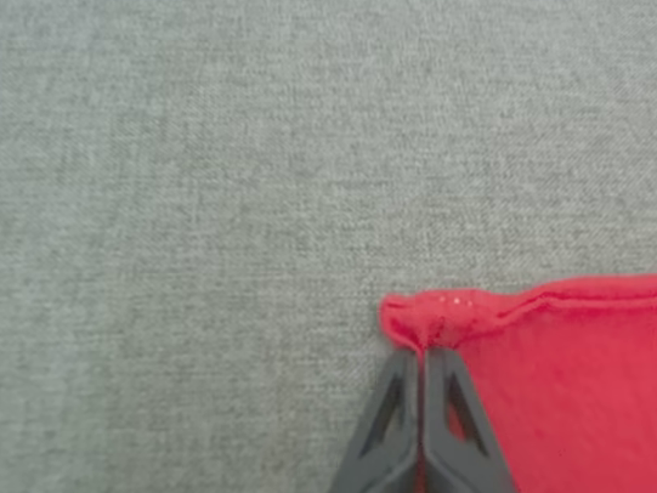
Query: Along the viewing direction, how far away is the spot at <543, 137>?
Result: 12.5 cm
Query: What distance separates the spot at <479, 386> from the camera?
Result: 9.7 cm
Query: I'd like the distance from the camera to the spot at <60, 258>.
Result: 11.0 cm
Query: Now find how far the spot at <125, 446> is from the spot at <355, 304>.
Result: 4.2 cm
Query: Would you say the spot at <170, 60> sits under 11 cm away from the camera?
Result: no
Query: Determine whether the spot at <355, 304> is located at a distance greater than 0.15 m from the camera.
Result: no
